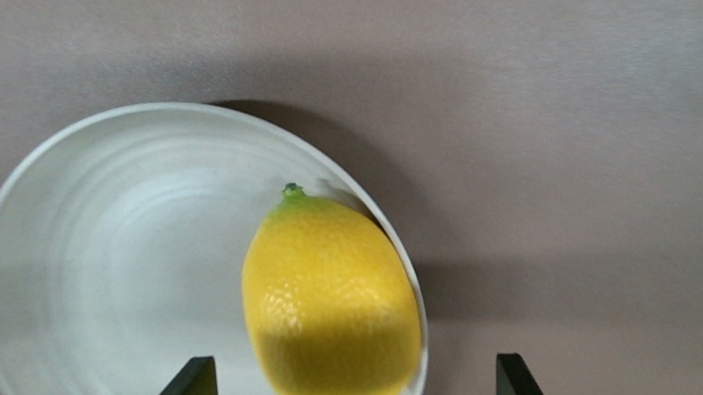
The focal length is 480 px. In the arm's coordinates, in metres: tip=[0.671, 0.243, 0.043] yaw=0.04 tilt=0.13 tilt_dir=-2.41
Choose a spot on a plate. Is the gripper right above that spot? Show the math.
Plate: pixel (118, 260)
Where the gripper would land: (358, 361)
Error right in the image ≈ -0.120 m
Error up in the image ≈ 0.016 m
Image right, in the arm's axes = (cos(yaw), sin(yaw)) = (cos(0.04), sin(0.04)) = (0.999, 0.040)
Image up, in the arm's axes = (-sin(yaw), cos(yaw)) = (-0.040, 0.999)
Move = error right * image right + error up * image up = -0.120 * (0.999, 0.040) + 0.016 * (-0.040, 0.999) = (-0.121, 0.011) m
Goal = tip + move = (0.671, 0.243) + (-0.121, 0.011) = (0.550, 0.254) m
Distance to move = sqrt((-0.121)^2 + 0.011^2) = 0.121 m
Lined up (within 0.02 m)? 0.121 >= 0.02, so no
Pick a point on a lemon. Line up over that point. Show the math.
Lemon: pixel (331, 309)
Where the gripper would land: (358, 361)
Error right in the image ≈ -0.008 m
Error up in the image ≈ 0.020 m
Image right, in the arm's axes = (cos(yaw), sin(yaw)) = (cos(0.04), sin(0.04)) = (0.999, 0.040)
Image up, in the arm's axes = (-sin(yaw), cos(yaw)) = (-0.040, 0.999)
Move = error right * image right + error up * image up = -0.008 * (0.999, 0.040) + 0.020 * (-0.040, 0.999) = (-0.009, 0.020) m
Goal = tip + move = (0.671, 0.243) + (-0.009, 0.020) = (0.662, 0.263) m
Distance to move = sqrt((-0.009)^2 + 0.020^2) = 0.022 m
Lined up before moving (within 0.02 m)? 0.022 >= 0.02, so no
